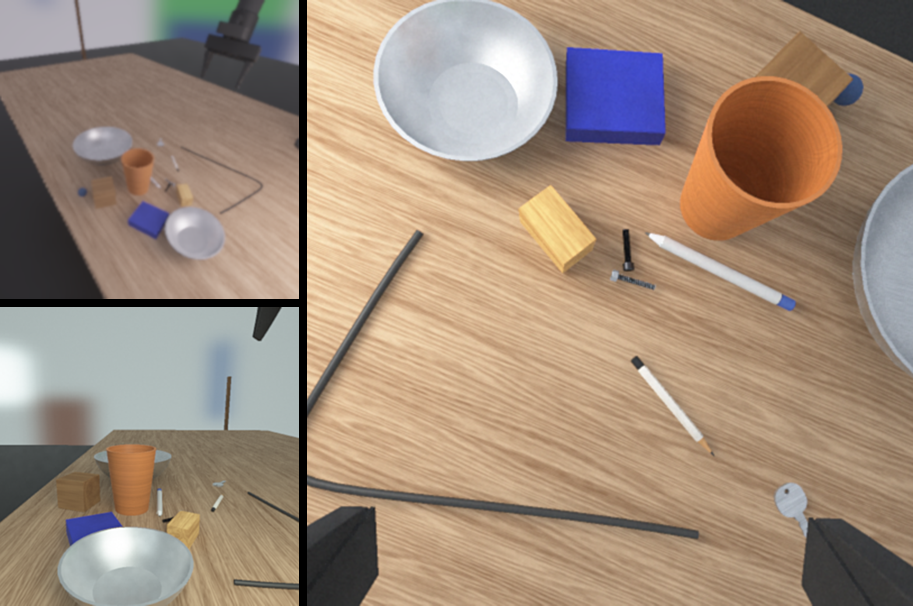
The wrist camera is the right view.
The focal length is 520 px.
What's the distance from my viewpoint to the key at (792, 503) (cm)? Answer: 39.5 cm
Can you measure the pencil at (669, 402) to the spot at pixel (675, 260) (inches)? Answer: 4.5 in
